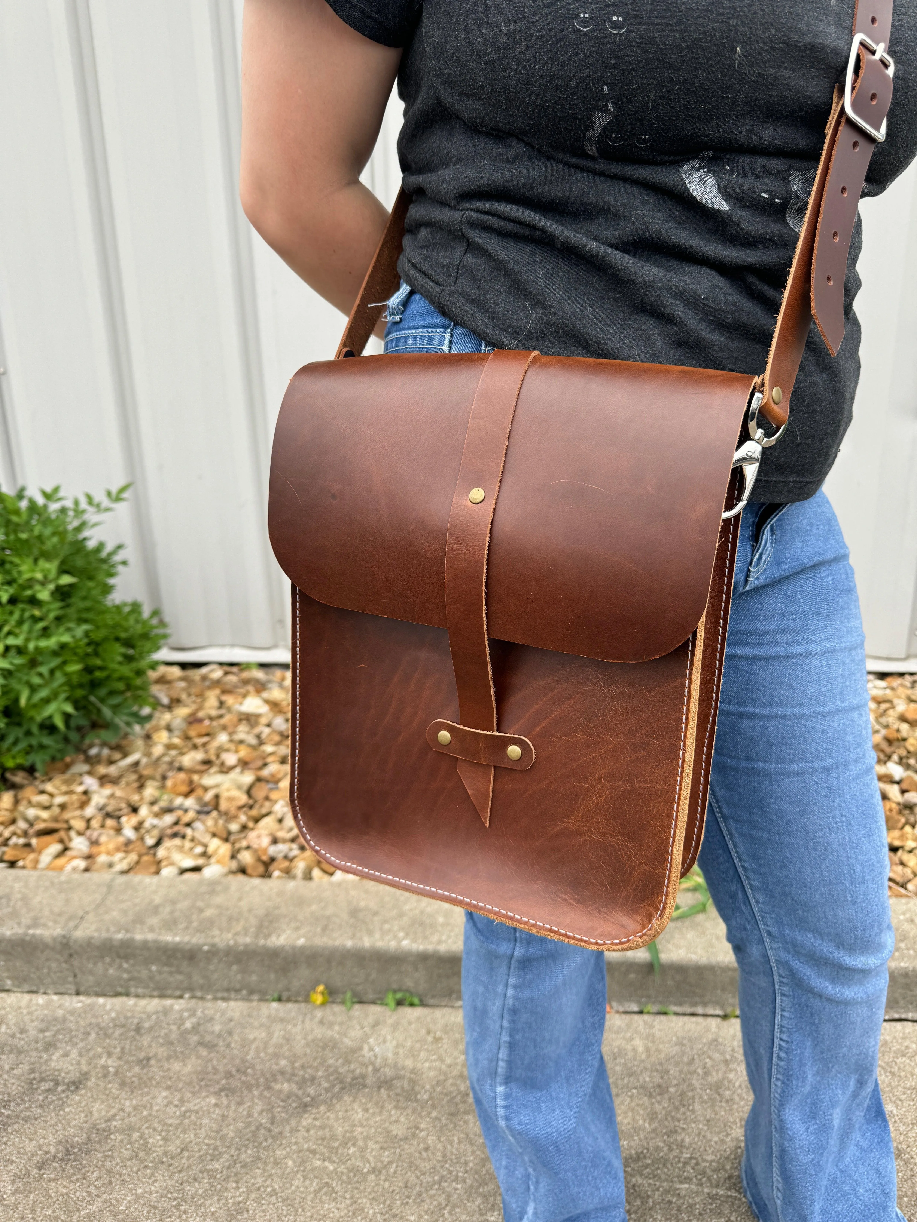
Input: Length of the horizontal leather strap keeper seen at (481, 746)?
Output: 5.8 cm
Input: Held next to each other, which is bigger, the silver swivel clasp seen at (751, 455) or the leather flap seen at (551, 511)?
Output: The leather flap
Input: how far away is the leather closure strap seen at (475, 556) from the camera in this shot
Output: 67.3 cm
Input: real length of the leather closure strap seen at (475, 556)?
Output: 24.1 cm
